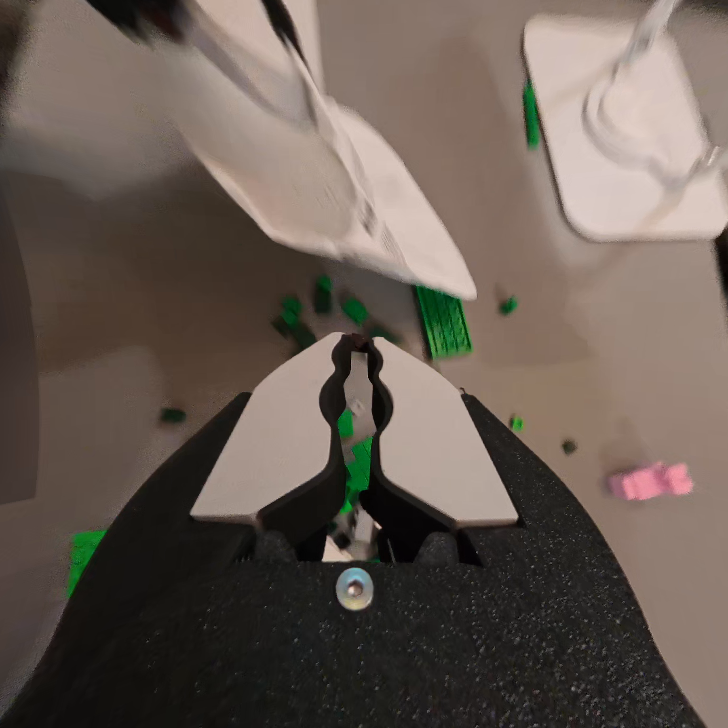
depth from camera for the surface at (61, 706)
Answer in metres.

0.038 m

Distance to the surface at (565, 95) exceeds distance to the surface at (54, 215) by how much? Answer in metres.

0.089 m

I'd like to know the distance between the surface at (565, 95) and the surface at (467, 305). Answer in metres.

0.237 m

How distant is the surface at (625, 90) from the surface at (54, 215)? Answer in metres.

0.485 m

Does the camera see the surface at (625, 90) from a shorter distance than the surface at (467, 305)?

no

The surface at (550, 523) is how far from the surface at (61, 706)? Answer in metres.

0.076 m

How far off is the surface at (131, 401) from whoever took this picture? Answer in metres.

0.201 m

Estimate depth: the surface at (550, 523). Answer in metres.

0.063 m

